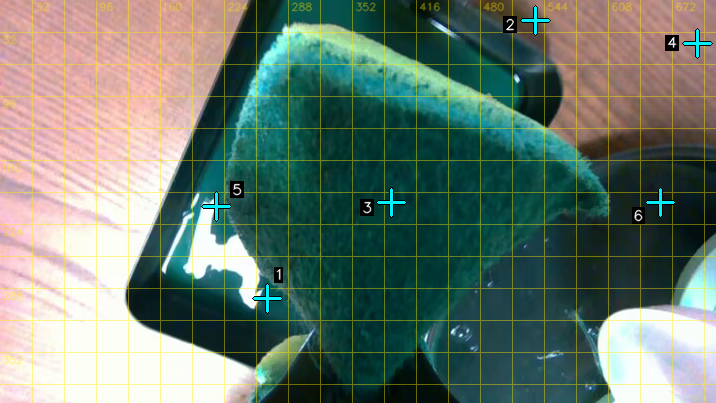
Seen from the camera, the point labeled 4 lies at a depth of 26.1 cm.
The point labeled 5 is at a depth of 25.8 cm.
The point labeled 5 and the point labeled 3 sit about 22.5 cm from each other.
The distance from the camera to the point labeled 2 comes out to 24.7 cm.
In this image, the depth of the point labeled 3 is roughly 6.1 cm.
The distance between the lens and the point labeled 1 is 28.1 cm.
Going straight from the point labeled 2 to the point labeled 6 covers 17.7 cm.
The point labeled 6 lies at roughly 28.7 cm from the camera.
